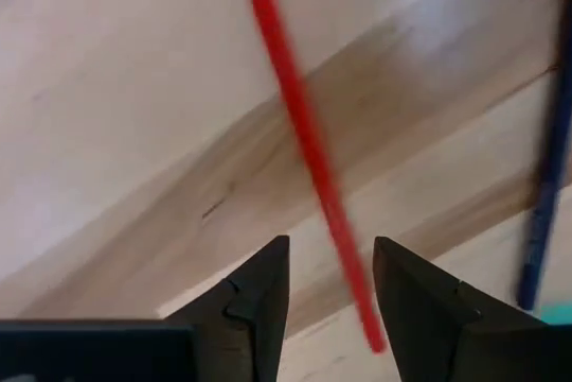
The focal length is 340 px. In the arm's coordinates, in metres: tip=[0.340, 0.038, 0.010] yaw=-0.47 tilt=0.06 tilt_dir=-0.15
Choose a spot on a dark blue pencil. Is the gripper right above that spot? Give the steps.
Dark blue pencil: pixel (571, 35)
Spot straight below the gripper: (330, 226)
Offset right in the image: about 0.075 m
Offset up in the image: about 0.066 m
Image right, in the arm's axes = (cos(yaw), sin(yaw)) = (cos(-0.47), sin(-0.47)) = (0.892, -0.453)
Image up, in the arm's axes = (-sin(yaw), cos(yaw)) = (0.453, 0.892)
Move = offset right * image right + offset up * image up = 0.075 * (0.892, -0.453) + 0.066 * (0.453, 0.892) = (0.097, 0.025) m
Target = tip + move = (0.340, 0.038) + (0.097, 0.025) = (0.437, 0.063) m
Distance to move = sqrt(0.097^2 + 0.025^2) = 0.100 m
Lined up (within 0.02 m)? 0.100 >= 0.02, so no
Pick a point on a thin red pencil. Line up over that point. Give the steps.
Thin red pencil: pixel (293, 93)
Spot straight below the gripper: (330, 226)
Offset right in the image: about -0.013 m
Offset up in the image: about 0.048 m
Image right, in the arm's axes = (cos(yaw), sin(yaw)) = (cos(-0.47), sin(-0.47)) = (0.892, -0.453)
Image up, in the arm's axes = (-sin(yaw), cos(yaw)) = (0.453, 0.892)
Move = offset right * image right + offset up * image up = -0.013 * (0.892, -0.453) + 0.048 * (0.453, 0.892) = (0.010, 0.049) m
Target = tip + move = (0.340, 0.038) + (0.010, 0.049) = (0.350, 0.087) m
Distance to move = sqrt(0.010^2 + 0.049^2) = 0.050 m
Lined up already (within 0.02 m)? 0.050 >= 0.02, so no
